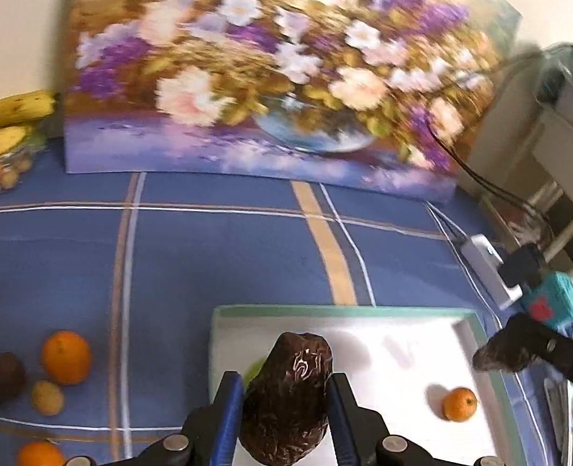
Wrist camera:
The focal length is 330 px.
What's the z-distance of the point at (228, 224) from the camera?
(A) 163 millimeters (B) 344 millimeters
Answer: (B) 344 millimeters
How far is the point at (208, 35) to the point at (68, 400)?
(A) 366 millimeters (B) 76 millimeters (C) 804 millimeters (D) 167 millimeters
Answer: (A) 366 millimeters
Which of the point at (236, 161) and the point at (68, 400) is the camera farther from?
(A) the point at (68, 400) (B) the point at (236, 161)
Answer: (B) the point at (236, 161)
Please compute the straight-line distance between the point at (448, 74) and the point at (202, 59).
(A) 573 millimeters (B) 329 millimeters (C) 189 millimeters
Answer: (B) 329 millimeters
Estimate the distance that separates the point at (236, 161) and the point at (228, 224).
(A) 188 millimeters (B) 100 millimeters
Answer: (B) 100 millimeters
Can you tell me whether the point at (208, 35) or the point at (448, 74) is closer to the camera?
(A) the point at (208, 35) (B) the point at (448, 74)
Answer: (A) the point at (208, 35)
